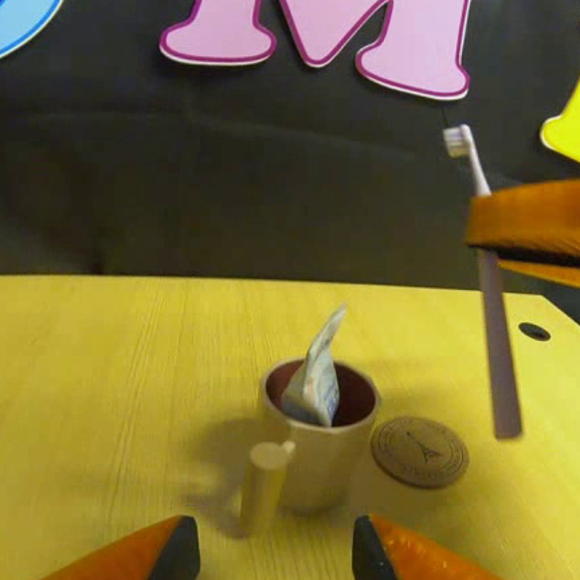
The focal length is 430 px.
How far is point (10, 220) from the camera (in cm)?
45.0
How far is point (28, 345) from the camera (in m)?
0.40
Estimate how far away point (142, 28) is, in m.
0.31
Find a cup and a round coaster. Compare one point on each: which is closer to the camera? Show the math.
Cup: at (330, 449), depth ~ 24.1 cm
Round coaster: at (420, 453), depth ~ 34.9 cm
Comparison: 24.1 < 34.9
Answer: cup
